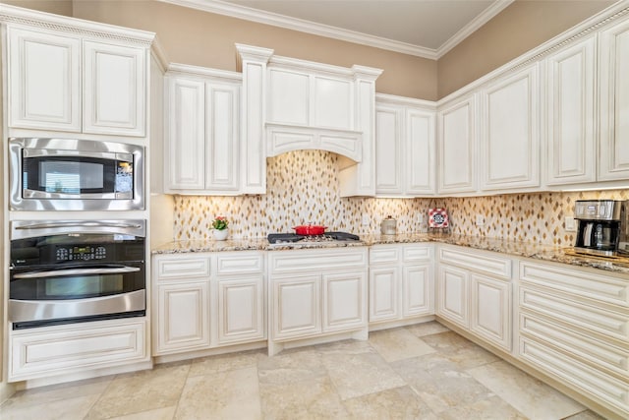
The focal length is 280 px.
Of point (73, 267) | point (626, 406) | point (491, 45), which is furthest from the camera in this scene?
point (491, 45)

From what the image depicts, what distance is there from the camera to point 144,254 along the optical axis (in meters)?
2.11

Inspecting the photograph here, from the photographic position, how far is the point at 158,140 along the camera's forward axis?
93.3 inches

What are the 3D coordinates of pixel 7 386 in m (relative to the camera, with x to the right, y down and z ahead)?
(-2.04, 1.17, 1.84)

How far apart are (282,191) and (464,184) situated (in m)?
1.93

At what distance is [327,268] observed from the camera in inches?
99.8

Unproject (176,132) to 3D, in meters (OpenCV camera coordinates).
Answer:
(-1.24, -0.70, 2.50)

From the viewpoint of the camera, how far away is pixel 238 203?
2.95 meters

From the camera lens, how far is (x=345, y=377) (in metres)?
2.07

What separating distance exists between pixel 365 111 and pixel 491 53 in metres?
1.58

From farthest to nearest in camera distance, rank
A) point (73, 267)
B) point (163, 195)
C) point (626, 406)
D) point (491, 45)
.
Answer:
point (491, 45)
point (163, 195)
point (73, 267)
point (626, 406)

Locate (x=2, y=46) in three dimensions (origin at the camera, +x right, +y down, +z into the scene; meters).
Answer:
(-2.04, -1.06, 1.81)

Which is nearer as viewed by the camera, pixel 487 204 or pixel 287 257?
pixel 287 257

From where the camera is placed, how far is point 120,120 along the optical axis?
206 cm

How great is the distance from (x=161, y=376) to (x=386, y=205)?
111 inches

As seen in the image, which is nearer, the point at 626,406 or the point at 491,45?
the point at 626,406

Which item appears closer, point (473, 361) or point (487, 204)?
point (473, 361)

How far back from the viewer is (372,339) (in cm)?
267

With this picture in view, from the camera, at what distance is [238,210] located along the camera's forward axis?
2945 mm

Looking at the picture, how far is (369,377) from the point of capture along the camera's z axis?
2.07m

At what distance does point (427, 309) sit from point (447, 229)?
1.13 m

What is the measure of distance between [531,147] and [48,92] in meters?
3.61

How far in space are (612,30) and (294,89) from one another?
2275 mm
